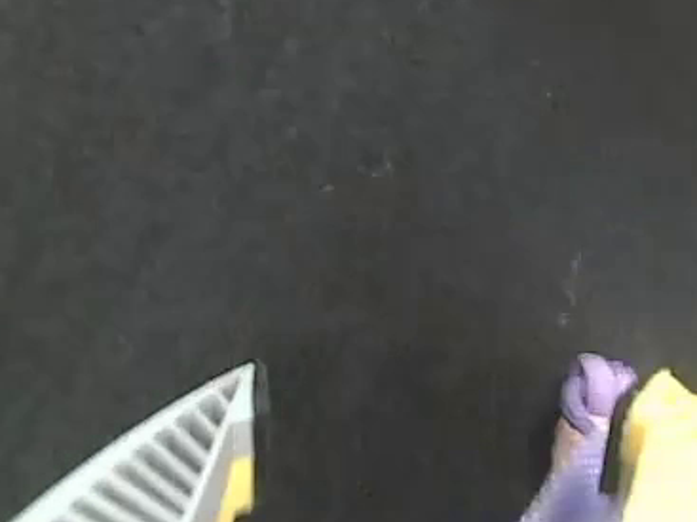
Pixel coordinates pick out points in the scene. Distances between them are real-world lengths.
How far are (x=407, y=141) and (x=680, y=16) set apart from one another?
3.70 inches

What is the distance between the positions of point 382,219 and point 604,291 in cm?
6.2

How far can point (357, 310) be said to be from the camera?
16.8cm

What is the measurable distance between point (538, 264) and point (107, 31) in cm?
10.4

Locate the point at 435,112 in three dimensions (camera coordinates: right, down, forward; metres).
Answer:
(0.018, -0.031, 0.180)

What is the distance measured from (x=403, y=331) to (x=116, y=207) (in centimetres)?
6.2

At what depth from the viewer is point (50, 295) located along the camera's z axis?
139mm

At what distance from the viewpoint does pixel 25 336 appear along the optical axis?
0.448 feet

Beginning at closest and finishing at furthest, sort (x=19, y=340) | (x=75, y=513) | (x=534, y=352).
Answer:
(x=75, y=513), (x=19, y=340), (x=534, y=352)

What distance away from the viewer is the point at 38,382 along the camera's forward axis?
13.7 centimetres

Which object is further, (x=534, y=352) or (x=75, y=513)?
(x=534, y=352)

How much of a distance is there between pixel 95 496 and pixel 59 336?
5.1cm

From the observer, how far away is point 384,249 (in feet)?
0.564

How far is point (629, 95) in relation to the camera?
0.210 metres

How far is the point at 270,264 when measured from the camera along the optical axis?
0.522 feet

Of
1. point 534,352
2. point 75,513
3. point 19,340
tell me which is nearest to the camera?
point 75,513

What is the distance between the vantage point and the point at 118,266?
145mm

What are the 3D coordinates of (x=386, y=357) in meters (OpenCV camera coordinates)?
(0.007, 0.019, 0.171)

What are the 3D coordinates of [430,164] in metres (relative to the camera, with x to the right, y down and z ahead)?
(0.017, -0.020, 0.179)

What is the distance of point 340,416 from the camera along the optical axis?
0.541ft

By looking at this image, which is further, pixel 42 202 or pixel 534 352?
pixel 534 352
